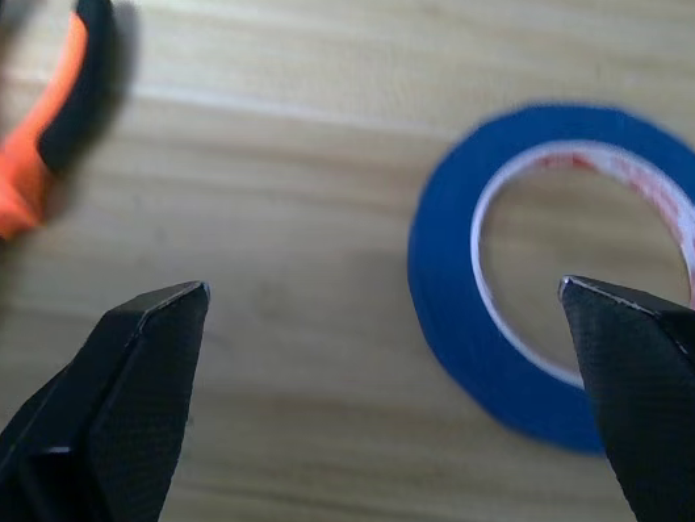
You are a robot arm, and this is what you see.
What is the distance between the blue tape at pixel (531, 392) and pixel (534, 456), measured point to point? Roughly is fine.
2cm

How far does the blue tape at pixel (531, 392) lie from the point of view of this shot? Roughly is fine.
15cm

How far does the camera sit from pixel (103, 247)? Roughly is fine.
16cm

what is distance between pixel (179, 289) and pixel (372, 216)
Roughly is fine.
9cm

How far is pixel (392, 229) from me, looking through this camera? Roughly is fine.
17cm

Need depth of pixel (179, 289) from the camera. Roughly is fine.
9cm

